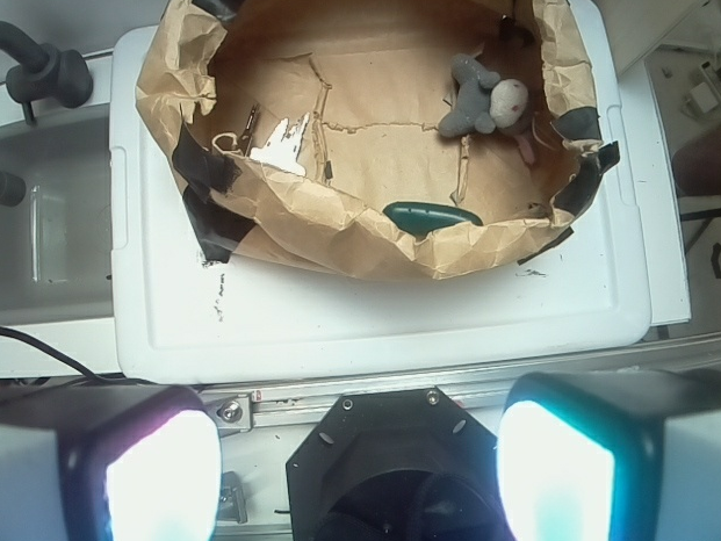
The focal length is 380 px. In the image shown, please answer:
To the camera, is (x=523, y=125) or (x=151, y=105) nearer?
(x=151, y=105)

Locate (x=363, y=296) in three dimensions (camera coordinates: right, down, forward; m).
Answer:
(0.003, 0.020, 0.300)

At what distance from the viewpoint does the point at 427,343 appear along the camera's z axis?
0.298m

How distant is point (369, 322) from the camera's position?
0.299m

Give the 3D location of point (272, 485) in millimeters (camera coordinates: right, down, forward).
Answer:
(-69, 170, 291)

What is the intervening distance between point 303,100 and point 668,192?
1.044 ft

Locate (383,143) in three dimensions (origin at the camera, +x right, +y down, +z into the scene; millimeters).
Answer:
(19, -102, 307)

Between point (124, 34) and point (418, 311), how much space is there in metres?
0.356

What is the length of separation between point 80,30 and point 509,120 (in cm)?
37.8

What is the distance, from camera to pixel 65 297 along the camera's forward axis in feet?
1.052

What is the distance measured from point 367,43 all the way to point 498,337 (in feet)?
0.854

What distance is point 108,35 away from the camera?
320 mm

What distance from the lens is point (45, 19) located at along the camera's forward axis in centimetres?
29.4

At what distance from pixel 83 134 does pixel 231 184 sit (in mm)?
239

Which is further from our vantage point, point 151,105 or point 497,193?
point 497,193

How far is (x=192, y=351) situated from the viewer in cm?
29.3

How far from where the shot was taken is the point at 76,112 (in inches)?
12.78

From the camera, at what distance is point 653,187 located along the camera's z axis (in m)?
0.316

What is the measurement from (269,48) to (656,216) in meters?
0.353

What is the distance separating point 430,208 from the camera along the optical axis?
0.280m
